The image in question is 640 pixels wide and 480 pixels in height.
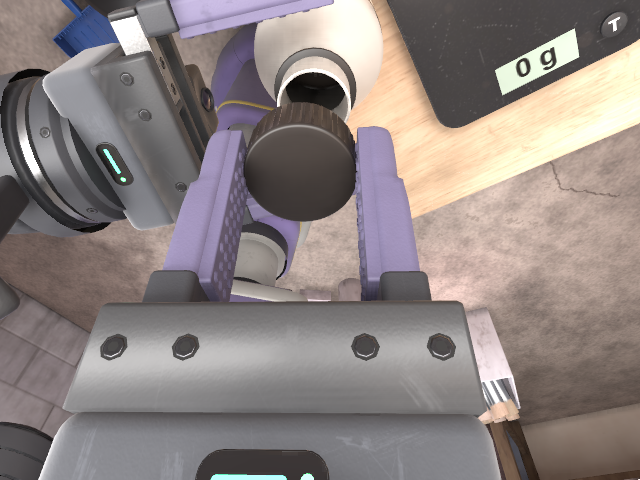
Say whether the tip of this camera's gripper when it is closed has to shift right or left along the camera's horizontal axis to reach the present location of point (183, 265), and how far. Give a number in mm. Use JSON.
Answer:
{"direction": "left", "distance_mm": 26}

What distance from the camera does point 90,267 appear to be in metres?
1.784

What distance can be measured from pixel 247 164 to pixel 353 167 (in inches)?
1.27

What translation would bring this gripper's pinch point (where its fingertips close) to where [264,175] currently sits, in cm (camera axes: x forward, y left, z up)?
(-0.7, 1.1, -1.0)

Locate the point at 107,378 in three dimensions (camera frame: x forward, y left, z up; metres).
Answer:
(0.065, 0.036, -0.023)

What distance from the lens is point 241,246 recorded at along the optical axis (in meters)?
0.587

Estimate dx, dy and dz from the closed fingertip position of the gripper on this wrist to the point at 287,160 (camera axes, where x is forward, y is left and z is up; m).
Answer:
(-0.011, 0.004, -0.006)

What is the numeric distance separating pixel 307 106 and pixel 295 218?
0.119 feet

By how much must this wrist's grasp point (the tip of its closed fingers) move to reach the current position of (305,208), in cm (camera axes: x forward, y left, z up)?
(0.1, -0.1, -2.0)

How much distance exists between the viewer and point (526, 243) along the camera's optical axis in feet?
5.325

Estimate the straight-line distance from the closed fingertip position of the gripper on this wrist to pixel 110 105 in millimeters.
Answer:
72

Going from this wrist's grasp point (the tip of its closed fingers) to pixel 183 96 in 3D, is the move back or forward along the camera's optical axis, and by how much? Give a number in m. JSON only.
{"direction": "forward", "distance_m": 0.040}

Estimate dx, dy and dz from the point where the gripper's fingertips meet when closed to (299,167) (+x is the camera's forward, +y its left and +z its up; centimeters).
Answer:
(-0.9, 0.0, -0.8)

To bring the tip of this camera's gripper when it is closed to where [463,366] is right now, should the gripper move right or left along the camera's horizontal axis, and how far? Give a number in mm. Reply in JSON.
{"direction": "right", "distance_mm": 30}

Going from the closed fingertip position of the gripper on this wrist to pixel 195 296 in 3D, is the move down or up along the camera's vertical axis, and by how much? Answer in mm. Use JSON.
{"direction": "down", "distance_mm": 43}

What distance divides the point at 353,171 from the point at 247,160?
3.2 cm

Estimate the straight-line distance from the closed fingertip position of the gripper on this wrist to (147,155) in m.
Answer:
0.066

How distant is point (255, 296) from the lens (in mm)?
479

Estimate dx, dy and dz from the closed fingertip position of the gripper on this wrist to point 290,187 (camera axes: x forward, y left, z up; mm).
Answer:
(-4, 3, -13)

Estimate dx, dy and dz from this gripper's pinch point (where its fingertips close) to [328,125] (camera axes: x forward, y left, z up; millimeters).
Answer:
(-14, -8, 3)
